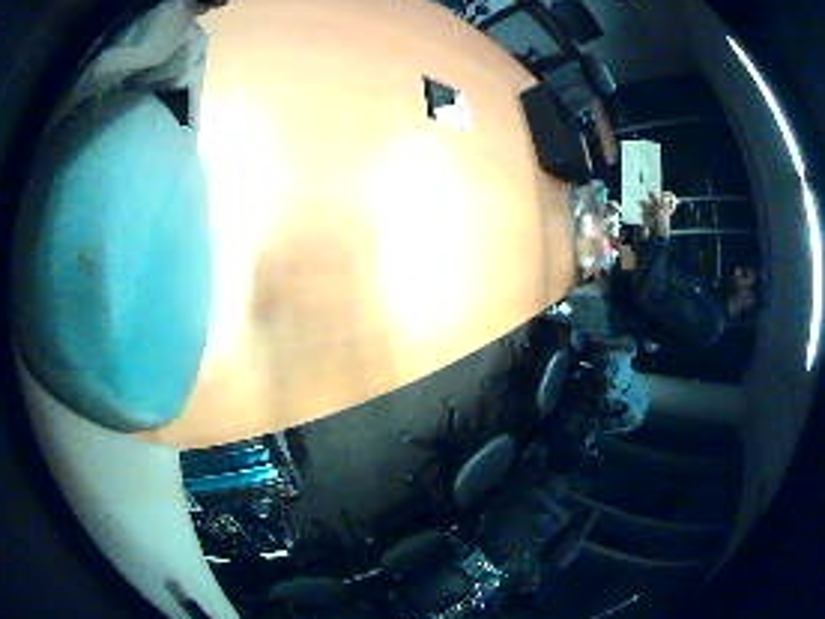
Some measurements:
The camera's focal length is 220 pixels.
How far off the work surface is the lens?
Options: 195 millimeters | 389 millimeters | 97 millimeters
389 millimeters
